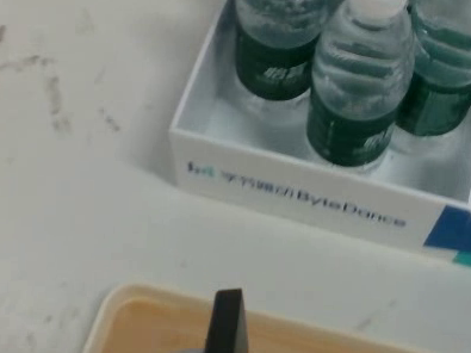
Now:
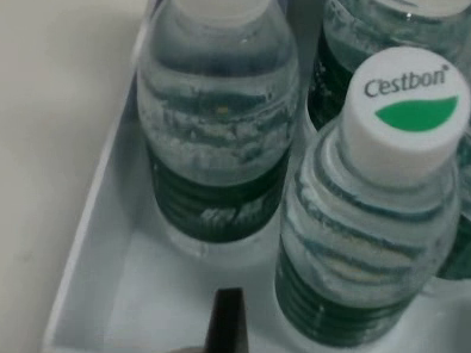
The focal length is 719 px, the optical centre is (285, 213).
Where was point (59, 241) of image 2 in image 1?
[169, 100]
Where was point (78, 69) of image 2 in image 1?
out of view
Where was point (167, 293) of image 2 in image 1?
[236, 137]
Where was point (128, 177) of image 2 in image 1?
[220, 54]
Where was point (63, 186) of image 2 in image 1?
[174, 68]
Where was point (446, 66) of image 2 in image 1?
out of view
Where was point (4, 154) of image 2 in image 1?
[137, 44]
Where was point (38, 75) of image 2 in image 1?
out of view
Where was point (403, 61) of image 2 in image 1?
out of view
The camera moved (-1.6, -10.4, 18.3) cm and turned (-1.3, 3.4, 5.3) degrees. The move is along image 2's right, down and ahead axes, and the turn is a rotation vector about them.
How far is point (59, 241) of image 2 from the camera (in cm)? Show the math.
Match in image 1: (169, 100)
Lens distortion: small
Corrected for the turn = (169, 100) rotated by (1.3, -3.4, -5.3) degrees = (113, 95)
Shift in y = 95 − 241 = -146 px
Pixels from centre = 95 − 213 = -118 px
Depth = (focal length × move down − pixels from centre × move ahead) / shift = (719 × (-10.4) − (-118) × 18.3) / (-146) = (-7477.6 − (-2159.4)) / (-146) = -5318.2 / (-146) = 36.4 cm
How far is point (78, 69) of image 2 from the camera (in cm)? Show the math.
Match in image 1: out of view, so can't triangulate
Depth by eye ≈ 41.2 cm
